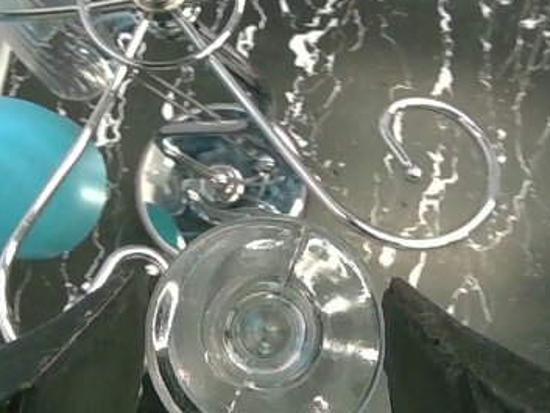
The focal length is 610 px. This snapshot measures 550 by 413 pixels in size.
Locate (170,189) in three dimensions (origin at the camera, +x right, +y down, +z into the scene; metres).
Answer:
(-0.084, -0.014, 0.495)

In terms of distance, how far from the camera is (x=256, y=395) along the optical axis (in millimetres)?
134

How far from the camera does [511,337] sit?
0.498 metres

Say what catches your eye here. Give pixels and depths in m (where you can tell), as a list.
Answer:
- wine glass (265,337)
- teal cup (19,178): 0.256 m

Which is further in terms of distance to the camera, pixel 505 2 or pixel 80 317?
pixel 505 2

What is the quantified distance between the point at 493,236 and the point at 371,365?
412 millimetres

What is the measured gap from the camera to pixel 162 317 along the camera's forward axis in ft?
0.451

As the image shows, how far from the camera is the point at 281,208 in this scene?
19.61 inches

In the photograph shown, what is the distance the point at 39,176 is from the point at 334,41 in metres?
0.346

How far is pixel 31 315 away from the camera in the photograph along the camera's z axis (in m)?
0.496

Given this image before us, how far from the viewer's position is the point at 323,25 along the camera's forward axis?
1.785 ft

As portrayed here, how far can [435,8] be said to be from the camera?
54.9cm

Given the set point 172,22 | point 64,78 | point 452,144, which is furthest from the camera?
point 452,144

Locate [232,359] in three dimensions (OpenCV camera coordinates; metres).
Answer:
(-0.009, 0.034, 0.136)

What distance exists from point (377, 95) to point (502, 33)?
0.129m

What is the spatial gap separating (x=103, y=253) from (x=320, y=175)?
192mm

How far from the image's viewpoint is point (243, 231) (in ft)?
0.459

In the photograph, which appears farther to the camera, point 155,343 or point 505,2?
point 505,2
